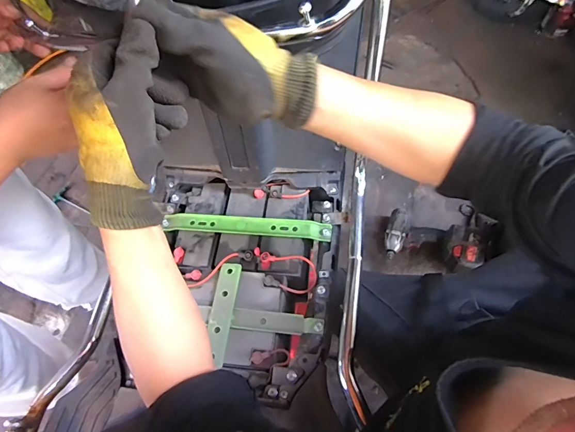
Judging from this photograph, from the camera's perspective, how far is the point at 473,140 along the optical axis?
1.058 ft

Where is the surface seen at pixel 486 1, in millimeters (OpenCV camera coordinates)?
(908, -976, 1597)

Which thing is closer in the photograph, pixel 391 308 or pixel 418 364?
pixel 418 364

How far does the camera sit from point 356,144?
34.2 cm

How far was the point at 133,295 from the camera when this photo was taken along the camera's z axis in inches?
12.84

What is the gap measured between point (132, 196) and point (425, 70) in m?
1.452

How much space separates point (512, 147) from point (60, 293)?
928 mm

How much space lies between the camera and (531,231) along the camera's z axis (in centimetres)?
30.0

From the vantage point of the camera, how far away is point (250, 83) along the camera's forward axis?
30.3cm

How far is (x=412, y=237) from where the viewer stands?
3.288ft

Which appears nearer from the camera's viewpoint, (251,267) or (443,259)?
(251,267)

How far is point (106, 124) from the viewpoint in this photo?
27.8 cm

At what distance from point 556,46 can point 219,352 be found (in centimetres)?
172.3

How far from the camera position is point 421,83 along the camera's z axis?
1.458 metres

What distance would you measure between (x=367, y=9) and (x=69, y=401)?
70.8cm

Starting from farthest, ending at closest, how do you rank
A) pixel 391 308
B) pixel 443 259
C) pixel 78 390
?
pixel 443 259 → pixel 391 308 → pixel 78 390

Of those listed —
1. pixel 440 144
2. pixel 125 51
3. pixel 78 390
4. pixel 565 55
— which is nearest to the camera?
pixel 125 51

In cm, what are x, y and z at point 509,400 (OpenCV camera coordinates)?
(14.4, 11.9, 22.8)

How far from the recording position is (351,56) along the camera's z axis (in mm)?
526

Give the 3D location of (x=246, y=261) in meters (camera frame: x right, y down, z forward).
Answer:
(-0.072, 0.079, 0.615)

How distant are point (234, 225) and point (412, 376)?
409 mm

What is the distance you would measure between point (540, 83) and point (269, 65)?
4.831 ft

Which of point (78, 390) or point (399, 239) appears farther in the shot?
point (399, 239)
